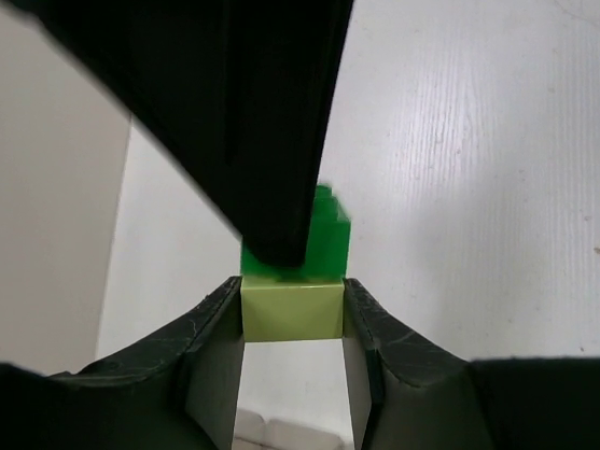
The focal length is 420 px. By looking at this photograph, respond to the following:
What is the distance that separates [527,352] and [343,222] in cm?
25.2

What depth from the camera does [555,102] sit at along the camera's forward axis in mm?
323

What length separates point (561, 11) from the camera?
33.3 centimetres

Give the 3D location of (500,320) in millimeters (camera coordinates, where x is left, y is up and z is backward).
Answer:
(-152, -72, -312)

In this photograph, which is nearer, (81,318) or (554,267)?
(554,267)

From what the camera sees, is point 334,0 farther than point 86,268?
No

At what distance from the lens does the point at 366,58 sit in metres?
0.400

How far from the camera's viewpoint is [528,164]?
12.71 inches

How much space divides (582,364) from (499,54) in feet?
1.240

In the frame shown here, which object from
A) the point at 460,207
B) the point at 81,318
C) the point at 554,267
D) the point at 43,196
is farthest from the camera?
the point at 81,318

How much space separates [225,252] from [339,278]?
0.312 m

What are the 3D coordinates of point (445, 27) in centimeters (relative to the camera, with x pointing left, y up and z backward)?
(-12.8, 17.4, -37.2)

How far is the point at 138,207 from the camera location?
496mm

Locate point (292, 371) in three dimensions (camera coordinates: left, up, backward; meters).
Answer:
(0.007, -0.133, -0.376)

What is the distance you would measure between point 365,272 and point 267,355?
12.1 cm

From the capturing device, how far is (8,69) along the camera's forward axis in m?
0.399

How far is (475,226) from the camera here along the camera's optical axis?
33.2 centimetres

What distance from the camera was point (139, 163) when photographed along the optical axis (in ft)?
1.663

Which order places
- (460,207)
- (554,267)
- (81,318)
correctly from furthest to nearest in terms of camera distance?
(81,318) > (460,207) > (554,267)

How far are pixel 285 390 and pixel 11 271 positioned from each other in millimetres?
283

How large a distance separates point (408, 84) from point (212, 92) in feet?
1.069

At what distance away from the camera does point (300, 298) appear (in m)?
0.128

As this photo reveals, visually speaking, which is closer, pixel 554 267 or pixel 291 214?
pixel 291 214
